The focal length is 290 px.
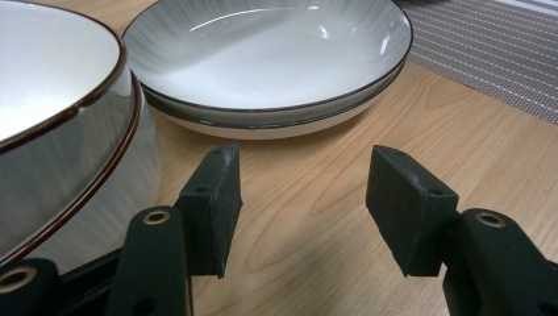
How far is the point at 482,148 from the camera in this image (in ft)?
0.521

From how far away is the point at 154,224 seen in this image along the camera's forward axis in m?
0.064

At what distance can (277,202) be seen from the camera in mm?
142

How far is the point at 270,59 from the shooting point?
0.665 feet

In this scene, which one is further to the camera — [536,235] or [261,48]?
[261,48]

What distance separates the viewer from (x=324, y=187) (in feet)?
0.480

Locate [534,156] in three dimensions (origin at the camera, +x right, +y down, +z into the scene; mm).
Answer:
(139, -1, 154)

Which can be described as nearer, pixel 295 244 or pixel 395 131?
pixel 295 244

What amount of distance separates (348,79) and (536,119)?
115 mm

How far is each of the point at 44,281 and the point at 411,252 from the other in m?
0.080

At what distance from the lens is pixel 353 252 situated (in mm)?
124

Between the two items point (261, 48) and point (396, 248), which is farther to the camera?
point (261, 48)

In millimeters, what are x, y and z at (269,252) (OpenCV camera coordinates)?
(-4, 41, 125)

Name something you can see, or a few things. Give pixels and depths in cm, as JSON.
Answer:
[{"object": "wide shallow plate", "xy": [270, 59], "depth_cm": 20.3}]

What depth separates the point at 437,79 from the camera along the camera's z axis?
20.1cm

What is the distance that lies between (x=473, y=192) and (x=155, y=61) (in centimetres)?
20.1

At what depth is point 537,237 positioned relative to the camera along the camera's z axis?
0.125 metres

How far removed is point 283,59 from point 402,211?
15.3 centimetres
